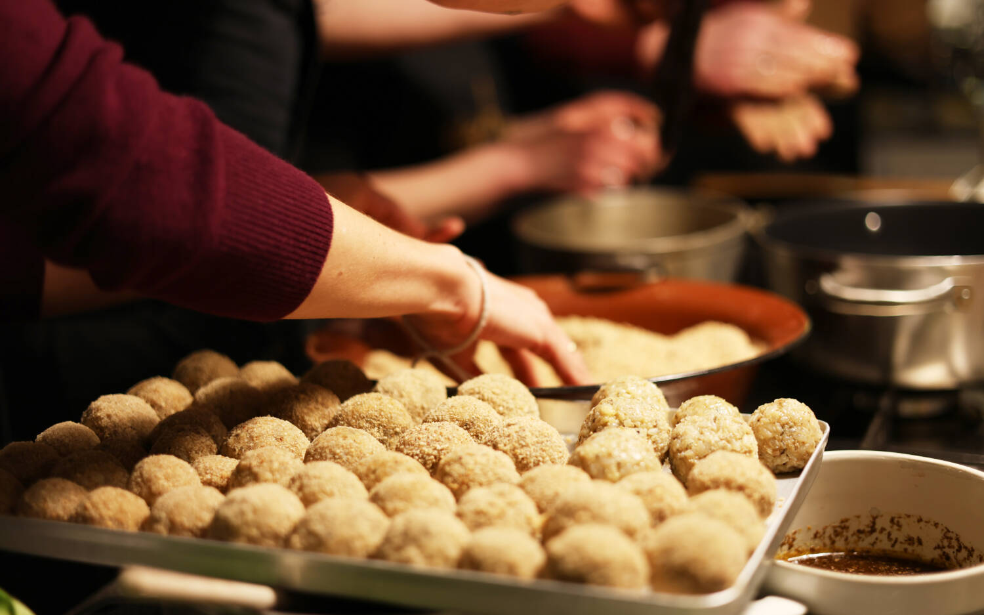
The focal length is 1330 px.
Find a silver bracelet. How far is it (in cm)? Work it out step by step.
Location: (468, 340)
Edges: (415, 365), (487, 275)
Apparent size = √((487 − 415)² + (365 − 275)²) = 115 px
True size ≈ 6.9 cm
Distance from the camera = focal length × true size / apparent size = 1330 × 6.9 / 115 = 79.8 cm
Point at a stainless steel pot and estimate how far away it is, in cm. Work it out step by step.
Location: (635, 235)
Edges: (515, 233), (743, 233)
Apparent size = 743 − 515 = 228 px
True size ≈ 19.6 cm
Distance from the camera = focal length × true size / apparent size = 1330 × 19.6 / 228 = 114.3 cm
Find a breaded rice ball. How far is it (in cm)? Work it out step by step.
Location: (596, 557)
Edges: (546, 548), (649, 567)
Apparent size = √((649 − 546)² + (567 − 548)²) = 105 px
True size ≈ 4.4 cm
Distance from the camera = focal length × true size / apparent size = 1330 × 4.4 / 105 = 55.7 cm
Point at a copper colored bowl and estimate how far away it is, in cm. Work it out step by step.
Location: (631, 309)
Edges: (308, 340), (808, 325)
Apparent size = √((808 − 308)² + (340 − 325)²) = 500 px
True size ≈ 34.8 cm
Distance from the camera = focal length × true size / apparent size = 1330 × 34.8 / 500 = 92.6 cm
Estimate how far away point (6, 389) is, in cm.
90.1
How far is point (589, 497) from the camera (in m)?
0.58
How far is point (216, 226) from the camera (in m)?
0.62
